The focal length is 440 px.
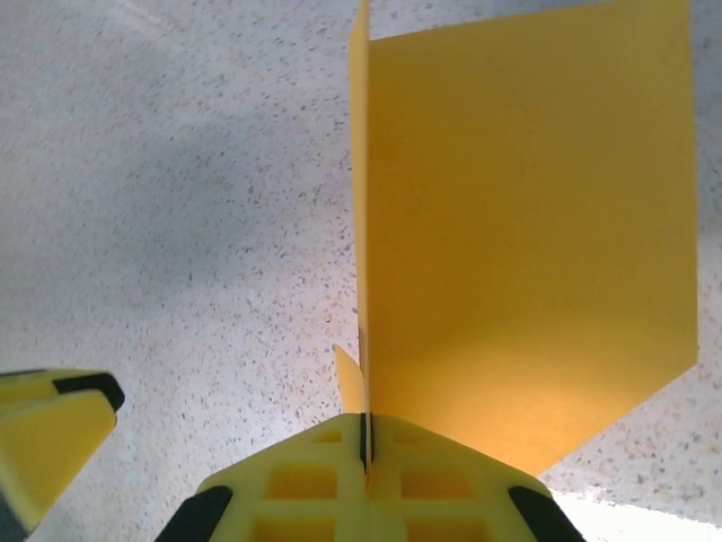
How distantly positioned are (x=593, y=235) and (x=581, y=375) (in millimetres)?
56

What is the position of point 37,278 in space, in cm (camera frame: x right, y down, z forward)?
(-34.4, 0.3, 46.2)

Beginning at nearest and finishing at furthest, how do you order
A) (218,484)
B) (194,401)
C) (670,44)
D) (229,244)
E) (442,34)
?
(218,484) < (670,44) < (442,34) < (229,244) < (194,401)

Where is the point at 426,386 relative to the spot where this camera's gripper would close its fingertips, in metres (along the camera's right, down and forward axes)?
(0.027, 0.014, 0.101)

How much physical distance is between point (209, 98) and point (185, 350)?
0.600 ft

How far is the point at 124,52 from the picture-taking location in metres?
0.365

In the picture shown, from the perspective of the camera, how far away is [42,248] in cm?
45.5

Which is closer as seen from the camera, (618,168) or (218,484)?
(218,484)

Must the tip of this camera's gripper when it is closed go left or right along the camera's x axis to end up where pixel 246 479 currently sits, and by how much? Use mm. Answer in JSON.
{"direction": "left", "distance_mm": 18}

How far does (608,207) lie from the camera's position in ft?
0.558

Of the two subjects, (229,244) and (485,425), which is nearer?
(485,425)

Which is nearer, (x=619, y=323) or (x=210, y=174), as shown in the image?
(x=619, y=323)

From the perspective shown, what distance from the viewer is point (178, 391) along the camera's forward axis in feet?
1.097

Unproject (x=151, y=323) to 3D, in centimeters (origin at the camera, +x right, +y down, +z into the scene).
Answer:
(-16.9, 3.8, 35.2)

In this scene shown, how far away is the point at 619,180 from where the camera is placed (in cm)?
16.9

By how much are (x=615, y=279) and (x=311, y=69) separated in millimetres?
198

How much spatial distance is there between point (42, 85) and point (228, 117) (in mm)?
293

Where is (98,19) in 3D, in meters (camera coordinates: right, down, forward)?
(-0.234, -0.227, 0.387)

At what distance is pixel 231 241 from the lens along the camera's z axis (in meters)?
0.300

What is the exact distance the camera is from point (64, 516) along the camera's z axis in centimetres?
44.0

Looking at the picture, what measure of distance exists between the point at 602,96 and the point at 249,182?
0.205m

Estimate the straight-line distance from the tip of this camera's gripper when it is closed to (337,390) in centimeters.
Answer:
16.5

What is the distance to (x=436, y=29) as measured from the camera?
199mm

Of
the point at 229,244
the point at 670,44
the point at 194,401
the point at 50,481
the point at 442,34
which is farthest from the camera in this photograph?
the point at 194,401

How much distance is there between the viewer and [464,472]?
0.223 feet

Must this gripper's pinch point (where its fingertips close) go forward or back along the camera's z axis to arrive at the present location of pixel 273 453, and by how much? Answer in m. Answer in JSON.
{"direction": "back", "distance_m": 0.021}

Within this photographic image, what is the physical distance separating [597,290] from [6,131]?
24.36 inches
